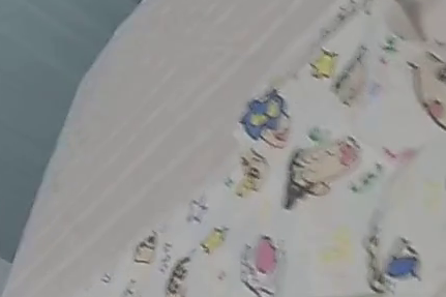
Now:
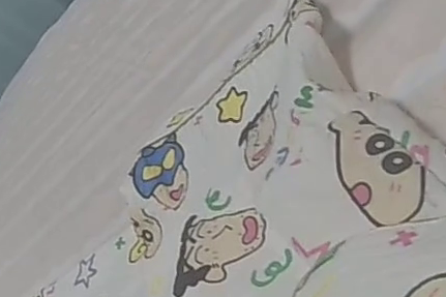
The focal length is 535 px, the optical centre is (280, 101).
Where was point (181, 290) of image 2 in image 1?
[291, 203]
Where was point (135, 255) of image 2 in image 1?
[242, 189]
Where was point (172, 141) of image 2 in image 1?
[274, 95]
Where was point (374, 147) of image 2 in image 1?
[443, 76]
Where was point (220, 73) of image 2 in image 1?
[311, 40]
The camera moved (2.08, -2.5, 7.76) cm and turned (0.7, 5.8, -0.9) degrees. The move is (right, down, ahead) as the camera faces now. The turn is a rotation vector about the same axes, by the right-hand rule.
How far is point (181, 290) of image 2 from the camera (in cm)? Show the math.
In image 1: (291, 203)
Lens distortion: too large to triangulate
Depth by eye ≈ 25.6 cm
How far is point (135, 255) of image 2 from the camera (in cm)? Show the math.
In image 1: (242, 189)
Lens distortion: too large to triangulate
Depth by eye ≈ 32.6 cm
